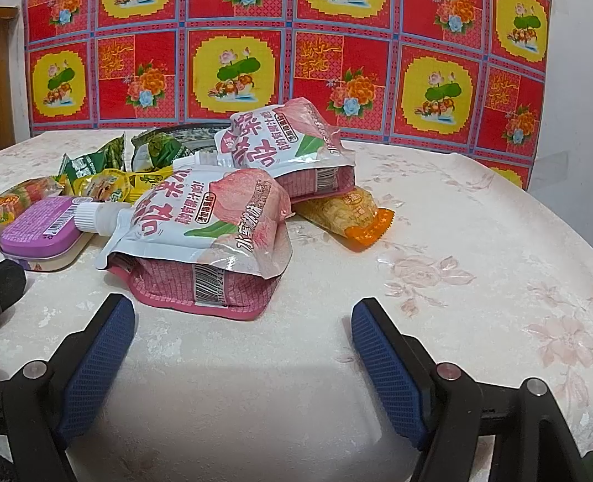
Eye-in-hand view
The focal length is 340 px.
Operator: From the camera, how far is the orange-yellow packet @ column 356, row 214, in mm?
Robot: That's 191 mm.
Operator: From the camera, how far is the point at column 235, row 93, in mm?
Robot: That's 431 mm.
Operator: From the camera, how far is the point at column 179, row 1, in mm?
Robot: That's 361 mm.
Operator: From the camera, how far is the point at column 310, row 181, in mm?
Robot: That's 177 mm.
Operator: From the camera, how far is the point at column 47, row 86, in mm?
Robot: That's 402 mm.
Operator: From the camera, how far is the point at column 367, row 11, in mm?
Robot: That's 376 mm.
